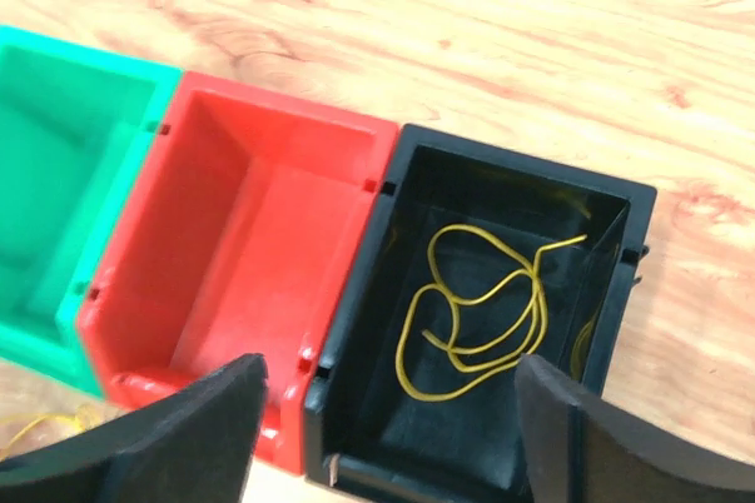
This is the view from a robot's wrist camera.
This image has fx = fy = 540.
Is it true that the part of the red bin located at 225,263 is anywhere but the left half of the image?
A) yes B) no
Answer: B)
Sorting detections by x ascending, would the red bin located at 225,263 come before or after an object sitting exactly at the image centre?
A) before B) after
Answer: A)
